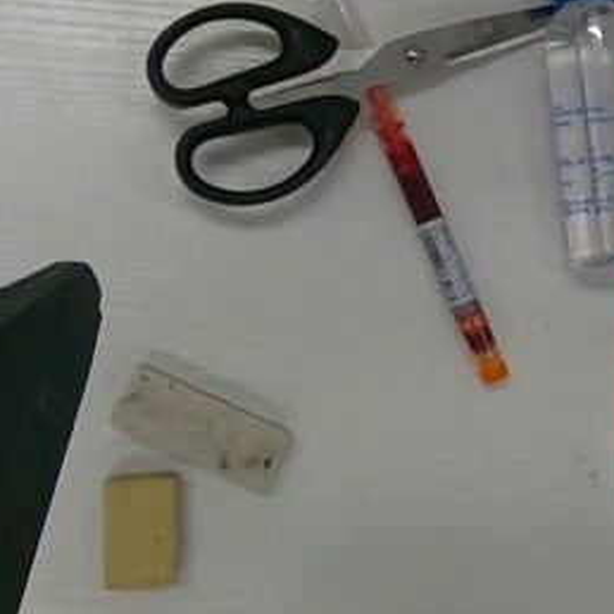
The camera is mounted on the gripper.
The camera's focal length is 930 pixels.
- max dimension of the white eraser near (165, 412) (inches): 2
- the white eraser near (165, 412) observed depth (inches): 11
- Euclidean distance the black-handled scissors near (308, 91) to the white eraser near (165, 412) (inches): 4
